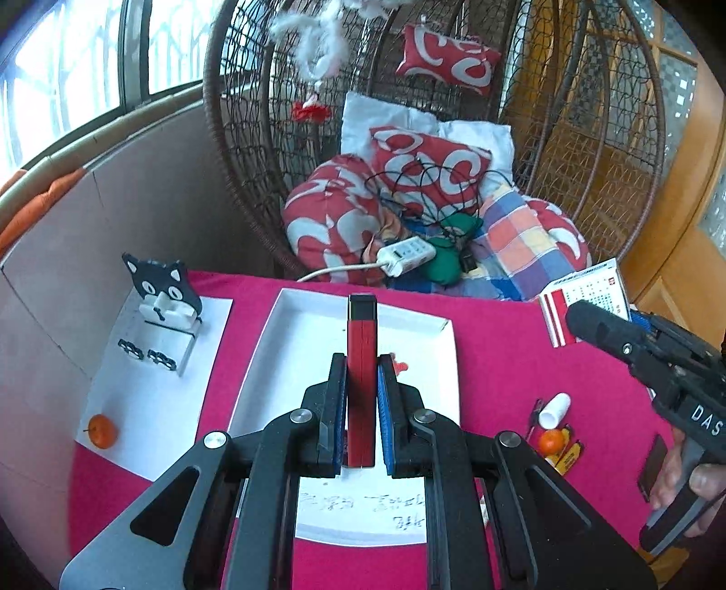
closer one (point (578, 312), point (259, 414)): point (578, 312)
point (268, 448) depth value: 62 mm
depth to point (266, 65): 386 mm
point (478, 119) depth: 739 mm
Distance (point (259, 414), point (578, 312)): 321 mm
